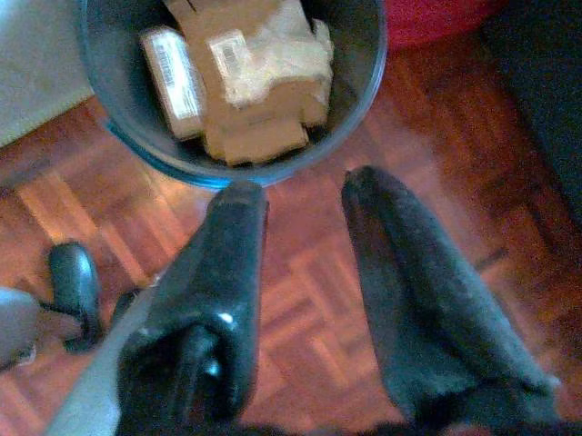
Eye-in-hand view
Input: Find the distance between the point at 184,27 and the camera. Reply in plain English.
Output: From the lens, the point at 184,27 is about 44.4cm away.
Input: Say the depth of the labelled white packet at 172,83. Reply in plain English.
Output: In camera coordinates, the labelled white packet at 172,83 has a depth of 43.8cm.
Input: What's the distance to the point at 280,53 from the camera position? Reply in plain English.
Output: Relative to the camera, the point at 280,53 sits at a depth of 45.5cm.
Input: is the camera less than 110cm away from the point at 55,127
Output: yes
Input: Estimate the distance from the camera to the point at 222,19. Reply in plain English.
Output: In camera coordinates, the point at 222,19 has a depth of 44.8cm.
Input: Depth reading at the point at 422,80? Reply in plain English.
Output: From the lens, the point at 422,80 is about 67.8cm away.
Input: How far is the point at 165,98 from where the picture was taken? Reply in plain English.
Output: Along the camera's viewing axis, the point at 165,98 is 43.6cm out.
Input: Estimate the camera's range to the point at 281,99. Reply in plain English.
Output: In camera coordinates, the point at 281,99 has a depth of 45.2cm.
